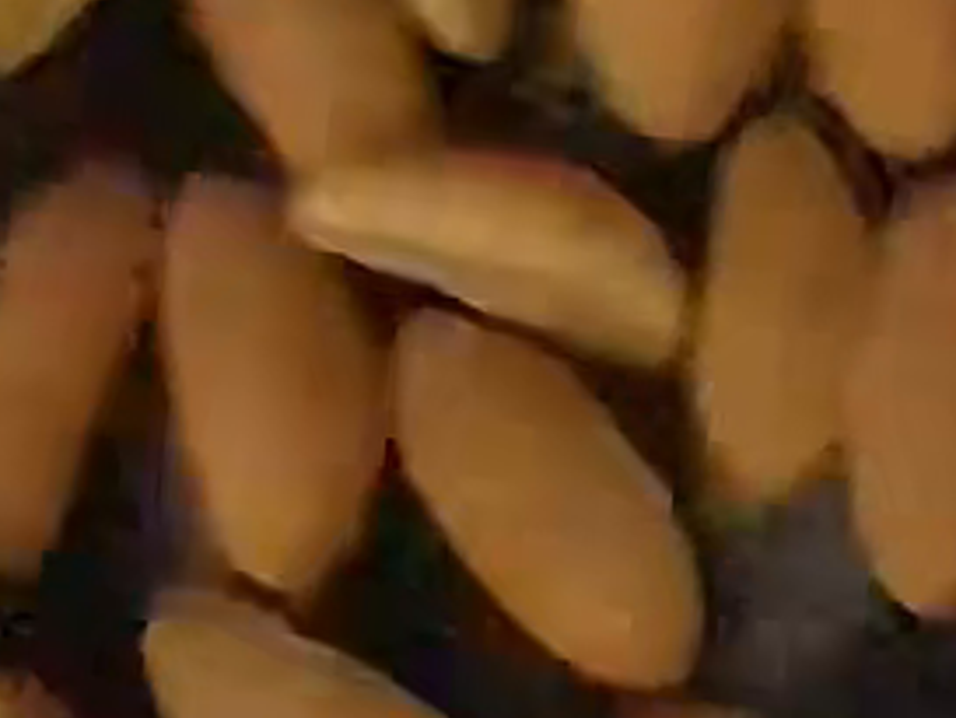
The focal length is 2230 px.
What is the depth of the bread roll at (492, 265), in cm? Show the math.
Edges: (298, 184), (687, 328)
Actual size: about 8.8 cm
Size in the image = sqrt((687 - 298)^2 + (328 - 184)^2) = 415 px
Depth = focal length * actual size / size in the image = 2230 * 8.8 / 415 = 47.3 cm
